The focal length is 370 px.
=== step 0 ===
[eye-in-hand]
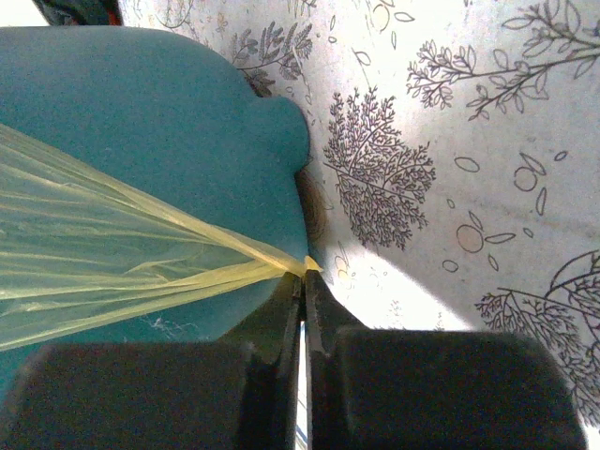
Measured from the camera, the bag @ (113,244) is eleven centimetres away.
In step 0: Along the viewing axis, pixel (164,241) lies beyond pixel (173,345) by eight centimetres.
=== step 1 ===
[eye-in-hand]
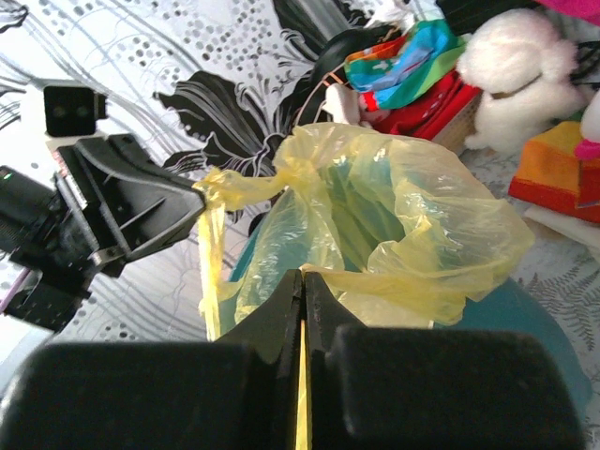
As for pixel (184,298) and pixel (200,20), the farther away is pixel (184,298).
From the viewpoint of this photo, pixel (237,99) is eighty-three centimetres away.
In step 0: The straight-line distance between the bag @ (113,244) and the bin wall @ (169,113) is five centimetres.
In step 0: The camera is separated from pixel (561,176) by eight centimetres.
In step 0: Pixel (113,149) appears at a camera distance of eleven centimetres.
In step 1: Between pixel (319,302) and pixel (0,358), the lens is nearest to pixel (319,302).
